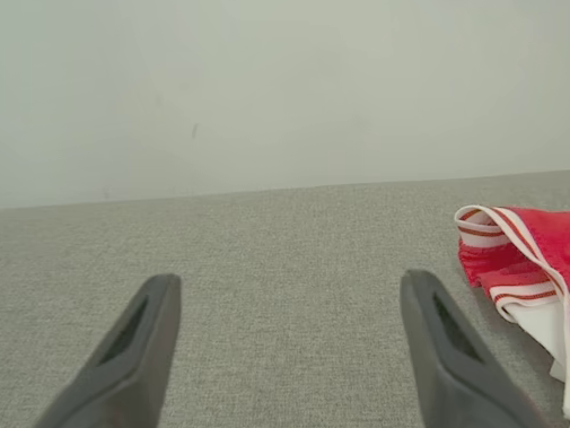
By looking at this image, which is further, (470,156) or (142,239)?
(470,156)

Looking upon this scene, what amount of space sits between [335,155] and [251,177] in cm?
10.0

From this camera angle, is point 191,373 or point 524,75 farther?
point 524,75

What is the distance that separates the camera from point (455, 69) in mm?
581

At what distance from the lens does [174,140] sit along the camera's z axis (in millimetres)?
634

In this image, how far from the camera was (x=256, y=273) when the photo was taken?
1.093 ft

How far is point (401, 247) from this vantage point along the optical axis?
34.5cm

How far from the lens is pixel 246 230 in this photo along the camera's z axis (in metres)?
0.387

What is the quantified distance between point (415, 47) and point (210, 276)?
36.2cm

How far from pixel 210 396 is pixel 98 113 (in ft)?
1.495

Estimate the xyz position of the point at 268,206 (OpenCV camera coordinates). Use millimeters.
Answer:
(-13, -6, 424)

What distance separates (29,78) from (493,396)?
2.087 feet

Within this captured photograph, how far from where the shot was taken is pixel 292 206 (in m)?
0.420

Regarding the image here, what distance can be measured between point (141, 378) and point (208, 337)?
20.2 centimetres

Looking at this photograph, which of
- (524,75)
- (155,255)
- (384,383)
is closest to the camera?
(384,383)

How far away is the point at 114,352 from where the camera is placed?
9.1cm

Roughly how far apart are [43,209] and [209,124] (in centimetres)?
21.5

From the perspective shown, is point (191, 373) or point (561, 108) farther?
point (561, 108)

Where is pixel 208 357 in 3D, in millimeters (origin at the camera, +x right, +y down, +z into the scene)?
(-38, 70, 269)

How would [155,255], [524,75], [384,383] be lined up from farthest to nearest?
[524,75]
[155,255]
[384,383]

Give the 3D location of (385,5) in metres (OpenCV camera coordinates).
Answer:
(0.098, -0.202, 0.560)

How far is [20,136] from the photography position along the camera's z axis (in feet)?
2.111

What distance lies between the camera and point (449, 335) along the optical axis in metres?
0.096
